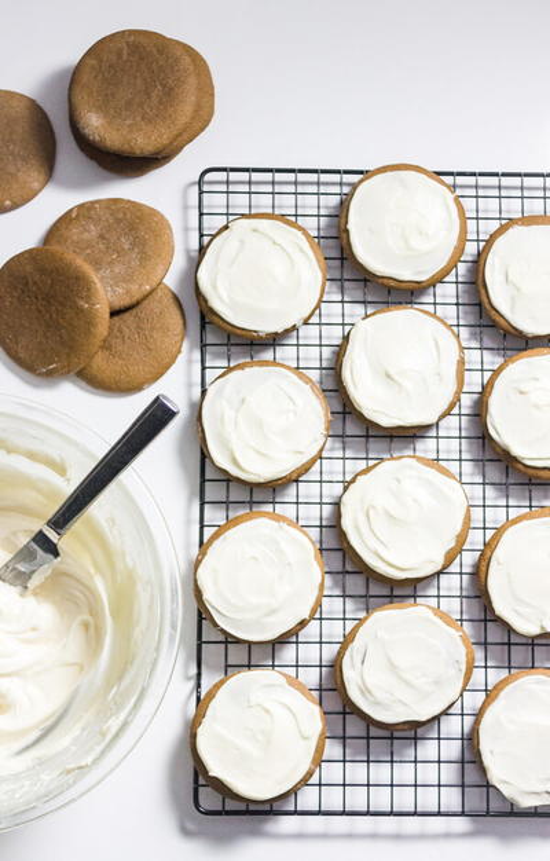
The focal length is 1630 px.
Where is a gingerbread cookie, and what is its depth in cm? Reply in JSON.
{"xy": [403, 666], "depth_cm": 87.8}
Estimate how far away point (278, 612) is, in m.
0.876
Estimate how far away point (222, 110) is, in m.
0.926
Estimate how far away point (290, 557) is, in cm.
87.9
